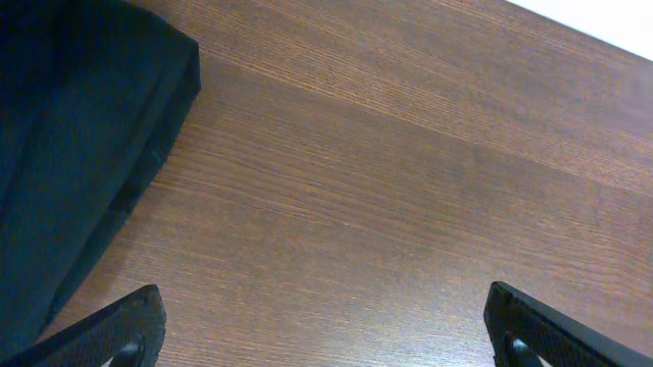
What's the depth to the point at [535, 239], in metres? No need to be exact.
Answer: 0.32 m.
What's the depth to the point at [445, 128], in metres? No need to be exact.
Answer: 0.30 m.
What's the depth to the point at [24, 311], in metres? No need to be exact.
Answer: 0.18 m.
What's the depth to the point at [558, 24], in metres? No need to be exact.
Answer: 0.34 m.
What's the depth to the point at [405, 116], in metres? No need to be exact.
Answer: 0.29 m.
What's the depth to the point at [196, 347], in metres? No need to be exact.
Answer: 0.25 m.
